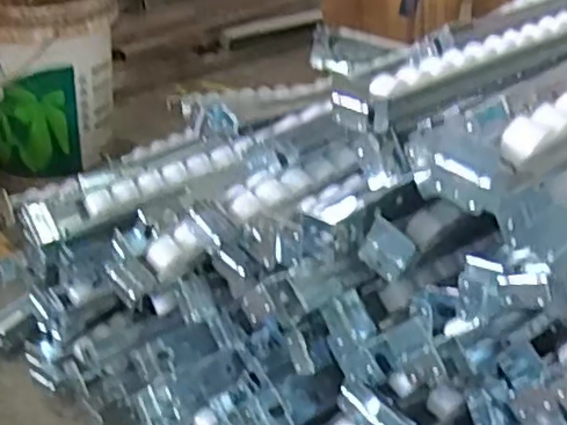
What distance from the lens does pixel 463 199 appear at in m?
0.517

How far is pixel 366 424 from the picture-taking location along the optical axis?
702 millimetres

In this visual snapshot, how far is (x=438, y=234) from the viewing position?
0.716m

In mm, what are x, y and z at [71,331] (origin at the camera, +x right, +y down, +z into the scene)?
(-309, 174, 1011)

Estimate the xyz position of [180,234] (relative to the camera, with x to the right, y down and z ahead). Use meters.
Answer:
(-0.110, 0.025, 0.750)

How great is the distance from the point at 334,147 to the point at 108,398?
1.479ft

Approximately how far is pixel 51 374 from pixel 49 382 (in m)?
0.014

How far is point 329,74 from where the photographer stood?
5.231 ft

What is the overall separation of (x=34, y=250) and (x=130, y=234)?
140 millimetres

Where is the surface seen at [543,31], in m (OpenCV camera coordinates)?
(0.294, -0.201, 0.891)

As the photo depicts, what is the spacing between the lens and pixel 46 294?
982 millimetres

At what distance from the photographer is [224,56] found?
6.989ft

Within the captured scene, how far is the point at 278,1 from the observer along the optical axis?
98.51 inches

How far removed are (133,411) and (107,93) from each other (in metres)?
0.768

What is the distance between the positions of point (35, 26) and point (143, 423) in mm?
769

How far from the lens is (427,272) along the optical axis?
743mm

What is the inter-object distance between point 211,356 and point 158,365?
76 mm

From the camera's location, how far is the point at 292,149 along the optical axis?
0.787 meters
